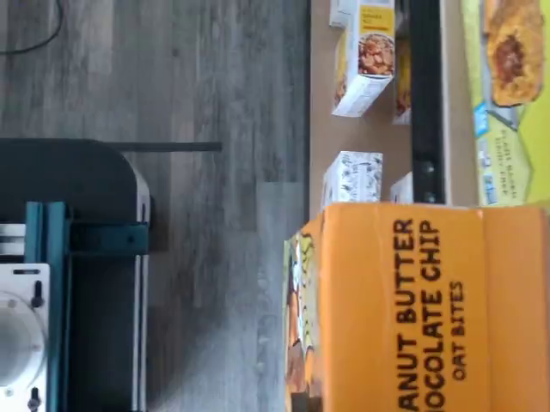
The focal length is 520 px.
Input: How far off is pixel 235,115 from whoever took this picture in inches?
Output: About 42.0 inches
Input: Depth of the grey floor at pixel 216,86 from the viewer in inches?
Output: About 42.3 inches
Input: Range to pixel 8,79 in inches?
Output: About 41.3 inches
